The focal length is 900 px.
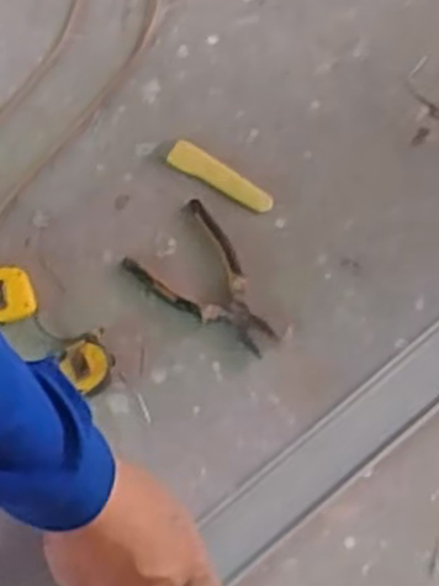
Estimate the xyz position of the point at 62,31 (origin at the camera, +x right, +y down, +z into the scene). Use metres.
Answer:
(-0.200, -0.333, 1.118)

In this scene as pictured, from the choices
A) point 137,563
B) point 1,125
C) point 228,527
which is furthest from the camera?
point 1,125

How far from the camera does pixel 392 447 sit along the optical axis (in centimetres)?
100.6

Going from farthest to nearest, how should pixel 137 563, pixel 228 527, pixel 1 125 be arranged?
pixel 1 125 > pixel 228 527 > pixel 137 563

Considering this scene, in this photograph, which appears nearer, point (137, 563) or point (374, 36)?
point (137, 563)

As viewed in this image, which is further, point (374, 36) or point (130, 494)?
point (374, 36)

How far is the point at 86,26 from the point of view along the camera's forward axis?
111.7cm

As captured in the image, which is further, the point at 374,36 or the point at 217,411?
the point at 374,36

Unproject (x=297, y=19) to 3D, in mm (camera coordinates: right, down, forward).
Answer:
(100, -349, 1139)

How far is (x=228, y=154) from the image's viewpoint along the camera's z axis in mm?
1096

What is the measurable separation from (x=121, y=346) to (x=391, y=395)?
1.002 feet

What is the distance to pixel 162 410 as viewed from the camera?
101.9 cm

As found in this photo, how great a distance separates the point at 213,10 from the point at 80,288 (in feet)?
1.290

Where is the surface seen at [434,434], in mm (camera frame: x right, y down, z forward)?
(232, 152, 1009)

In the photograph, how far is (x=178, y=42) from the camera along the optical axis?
1113 millimetres

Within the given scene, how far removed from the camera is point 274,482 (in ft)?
3.243

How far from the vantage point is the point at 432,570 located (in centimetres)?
97.2

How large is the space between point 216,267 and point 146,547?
61.4 centimetres

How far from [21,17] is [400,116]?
49.3cm

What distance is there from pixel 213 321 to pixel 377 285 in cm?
19.3

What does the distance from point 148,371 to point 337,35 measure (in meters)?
0.487

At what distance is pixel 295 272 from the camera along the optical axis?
105.1cm

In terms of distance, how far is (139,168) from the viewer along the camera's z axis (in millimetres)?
1080
